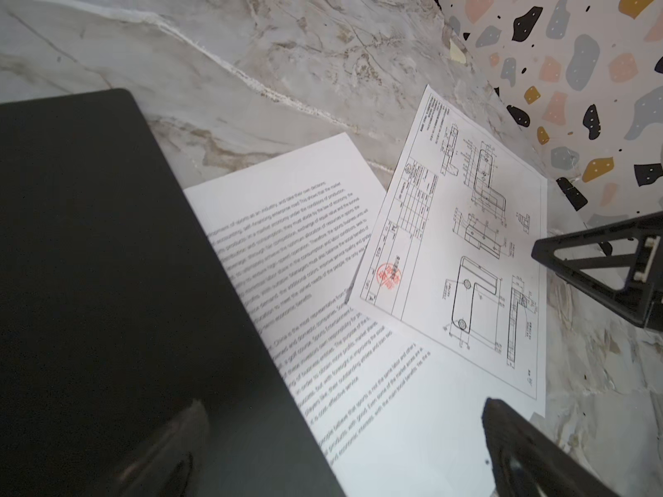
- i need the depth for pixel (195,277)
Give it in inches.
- roughly 7 in
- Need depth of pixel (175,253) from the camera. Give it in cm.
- roughly 18 cm
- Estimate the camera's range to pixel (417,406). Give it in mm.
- roughly 197 mm
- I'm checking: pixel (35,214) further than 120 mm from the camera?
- yes
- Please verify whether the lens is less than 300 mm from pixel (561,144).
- no
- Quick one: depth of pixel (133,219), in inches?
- roughly 7 in
